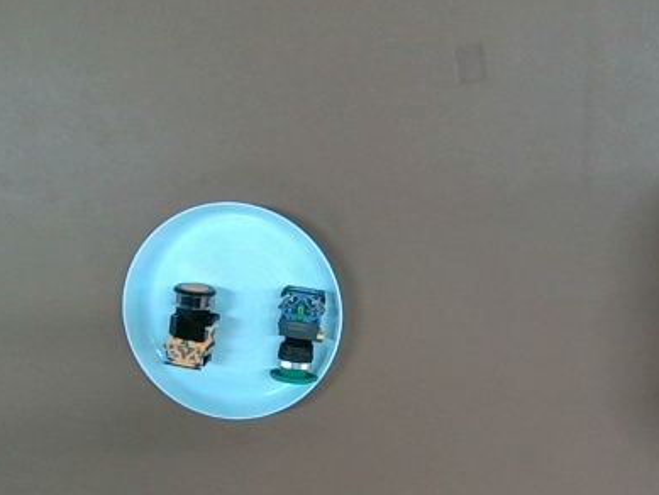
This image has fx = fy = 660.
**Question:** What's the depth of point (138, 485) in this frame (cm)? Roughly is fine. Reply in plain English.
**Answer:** Measured from the camera, point (138, 485) is 60 cm away.

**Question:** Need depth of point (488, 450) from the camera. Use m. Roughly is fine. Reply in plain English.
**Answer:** From the lens, point (488, 450) is about 0.56 m away.

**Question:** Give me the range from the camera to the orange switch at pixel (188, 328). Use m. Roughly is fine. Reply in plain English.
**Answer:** Relative to the camera, the orange switch at pixel (188, 328) sits at a depth of 0.55 m.

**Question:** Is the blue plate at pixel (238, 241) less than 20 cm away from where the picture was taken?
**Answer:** No

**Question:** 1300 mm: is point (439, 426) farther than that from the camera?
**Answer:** No

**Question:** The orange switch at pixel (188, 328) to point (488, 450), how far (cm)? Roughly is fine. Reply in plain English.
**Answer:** A string stretched from the orange switch at pixel (188, 328) to point (488, 450) would measure 28 cm.

